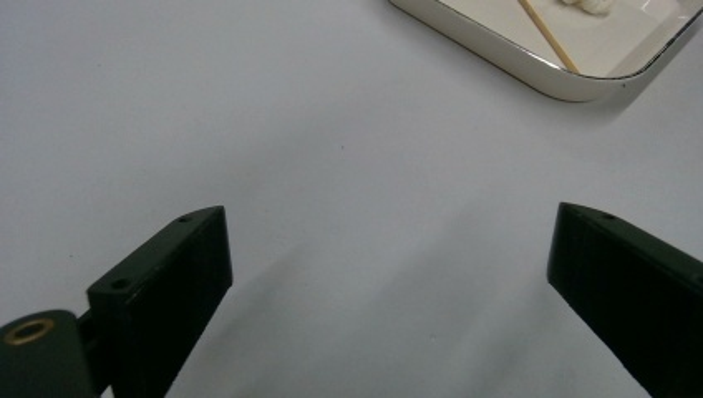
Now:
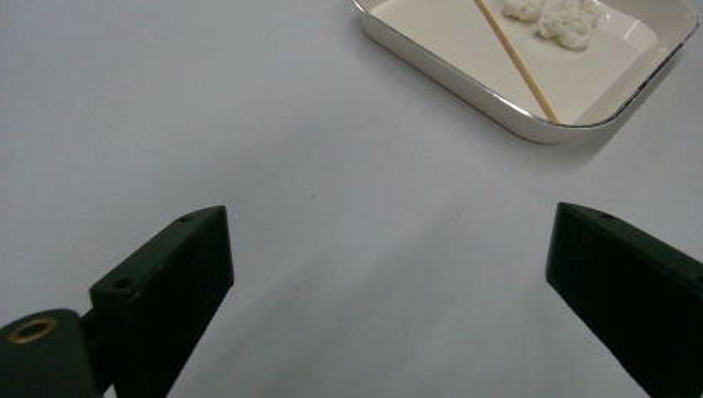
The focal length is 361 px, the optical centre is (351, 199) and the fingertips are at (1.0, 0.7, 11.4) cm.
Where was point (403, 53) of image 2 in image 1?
[428, 16]
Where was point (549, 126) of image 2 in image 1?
[578, 78]
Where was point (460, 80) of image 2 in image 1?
[485, 36]
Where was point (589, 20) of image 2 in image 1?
out of view
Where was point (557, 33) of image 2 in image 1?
[579, 0]
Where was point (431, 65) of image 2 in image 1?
[456, 24]
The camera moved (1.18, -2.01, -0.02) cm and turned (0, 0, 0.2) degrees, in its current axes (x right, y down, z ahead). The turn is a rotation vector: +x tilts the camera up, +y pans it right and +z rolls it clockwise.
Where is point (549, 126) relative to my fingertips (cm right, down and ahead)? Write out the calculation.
Match in image 1: (578, 78)
Lens distortion: small
Corrected for the turn = (578, 78) rotated by (0, 0, -0.2) degrees = (578, 77)
Shift in y = 77 - 126 = -49 px
Pixels from centre = 77 - 199 = -122 px
Depth = (focal length * move down - pixels from centre * move ahead) / shift = (361 * (-2.01) - (-122) * (-0.02)) / (-49) = (-725.61 - 2.44) / (-49) = -728.05 / (-49) = 14.9 cm
Right of the camera = (x - centre x) * depth / focal length = (549 - 351) * 14.9 / 361 = 8.2 cm
Down from the camera = (y - centre y) * depth / focal length = (126 - 199) * 14.9 / 361 = -3.0 cm
Offset = (right, down, depth) - fingertips = (8.2, -3.0, 14.9) - (1.0, 0.7, 11.4) = (7.2, -3.7, 3.5) cm
Between the fingers? no
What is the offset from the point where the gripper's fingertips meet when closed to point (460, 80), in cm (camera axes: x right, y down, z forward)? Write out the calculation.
Match in image 1: (485, 36)
Lens distortion: small
Corrected for the turn = (485, 36) rotated by (0, 0, -0.2) degrees = (484, 36)
Shift in y = 36 - 80 = -44 px
Pixels from centre = 36 - 199 = -163 px
Depth = (focal length * move down - pixels from centre * move ahead) / shift = (361 * (-2.01) - (-163) * (-0.02)) / (-44) = (-725.61 - 3.26) / (-44) = -728.87 / (-44) = 16.6 cm
Right of the camera = (x - centre x) * depth / focal length = (460 - 351) * 16.6 / 361 = 5.0 cm
Down from the camera = (y - centre y) * depth / focal length = (80 - 199) * 16.6 / 361 = -5.5 cm
Offset = (right, down, depth) - fingertips = (5.0, -5.5, 16.6) - (1.0, 0.7, 11.4) = (4.0, -6.2, 5.2) cm
Between the fingers? no
